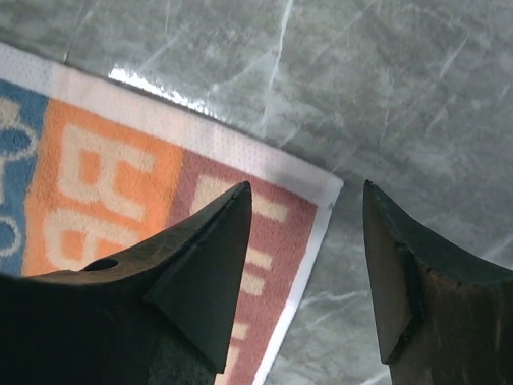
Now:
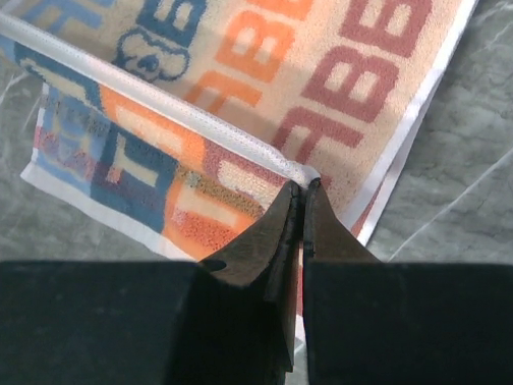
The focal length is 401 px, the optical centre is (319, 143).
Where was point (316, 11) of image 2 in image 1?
hidden
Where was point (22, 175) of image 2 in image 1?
out of view
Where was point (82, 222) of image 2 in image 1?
out of view
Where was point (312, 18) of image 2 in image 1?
hidden
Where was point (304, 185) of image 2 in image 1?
moved
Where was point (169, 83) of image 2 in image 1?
out of view
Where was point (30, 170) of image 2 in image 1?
out of view
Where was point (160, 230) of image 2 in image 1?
out of view
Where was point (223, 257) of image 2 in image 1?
on the gripper
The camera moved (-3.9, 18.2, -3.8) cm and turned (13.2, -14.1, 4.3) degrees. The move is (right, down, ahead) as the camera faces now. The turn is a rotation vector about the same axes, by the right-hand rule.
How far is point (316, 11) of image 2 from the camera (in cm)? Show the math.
Match in image 1: hidden, so can't triangulate
Depth ≈ 21.7 cm
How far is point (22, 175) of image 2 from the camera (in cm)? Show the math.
Match in image 1: out of view, so can't triangulate
Depth ≈ 30.4 cm
